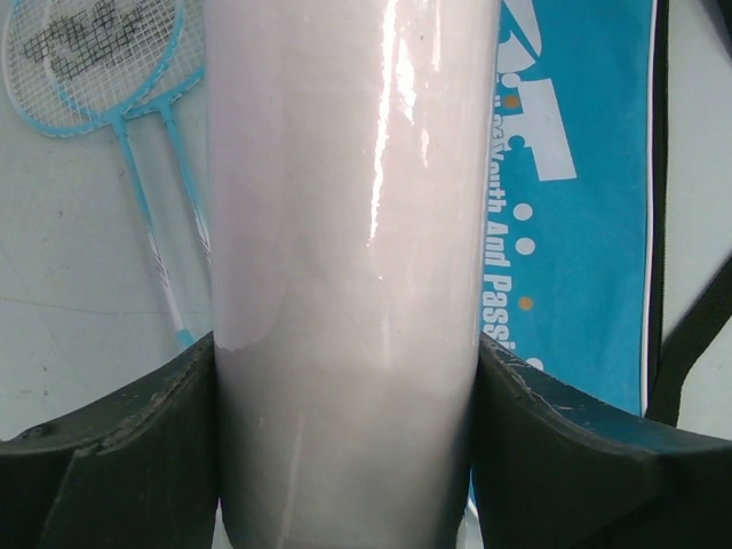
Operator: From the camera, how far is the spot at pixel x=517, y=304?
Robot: ~0.302 meters.
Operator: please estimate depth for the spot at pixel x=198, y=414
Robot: ~0.103 meters.
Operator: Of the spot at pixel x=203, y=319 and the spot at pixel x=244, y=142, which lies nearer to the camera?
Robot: The spot at pixel x=244, y=142.
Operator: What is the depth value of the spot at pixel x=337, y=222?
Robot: ~0.085 meters.
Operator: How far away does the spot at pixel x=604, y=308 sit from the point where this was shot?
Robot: ~0.295 meters.
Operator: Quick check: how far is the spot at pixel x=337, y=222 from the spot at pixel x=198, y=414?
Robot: ~0.052 meters.
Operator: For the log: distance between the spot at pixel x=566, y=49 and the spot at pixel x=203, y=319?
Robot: ~0.331 meters.
